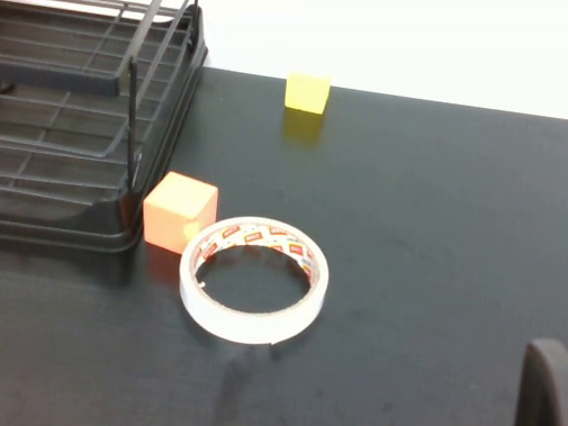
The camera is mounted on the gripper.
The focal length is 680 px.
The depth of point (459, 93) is sixty-seven centimetres.
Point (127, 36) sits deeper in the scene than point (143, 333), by twenty-four centimetres.
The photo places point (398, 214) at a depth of fifty-one centimetres.
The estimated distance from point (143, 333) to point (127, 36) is thirty-four centimetres.
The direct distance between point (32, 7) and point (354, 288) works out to forty-three centimetres.
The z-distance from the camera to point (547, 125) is sixty-three centimetres.
